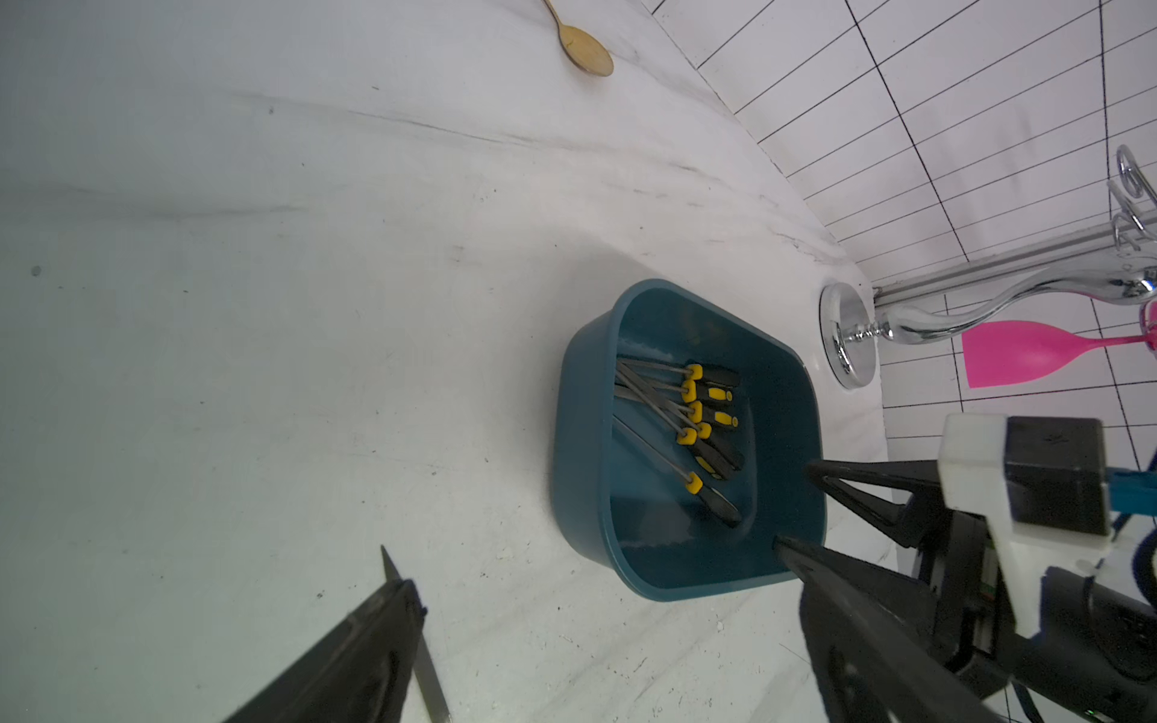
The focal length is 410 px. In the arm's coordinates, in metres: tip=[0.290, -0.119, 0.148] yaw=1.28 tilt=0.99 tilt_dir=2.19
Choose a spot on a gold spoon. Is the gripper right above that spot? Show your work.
Gold spoon: at (584, 49)
Spot straight below the gripper: (405, 534)
Error right in the image ≈ 0.095 m
Error up in the image ≈ 0.332 m
Image right, in the arm's axes = (cos(yaw), sin(yaw)) = (cos(1.28), sin(1.28)) = (0.287, 0.958)
Image up, in the arm's axes = (-sin(yaw), cos(yaw)) = (-0.958, 0.287)
Move = error right * image right + error up * image up = 0.095 * (0.287, 0.958) + 0.332 * (-0.958, 0.287) = (-0.291, 0.186) m
Goal = tip + move = (0.290, -0.119) + (-0.291, 0.186) = (-0.001, 0.067) m
Length of the move = sqrt((-0.291)^2 + 0.186^2) = 0.345 m
Lined up (within 0.02 m)? 0.345 >= 0.02, so no
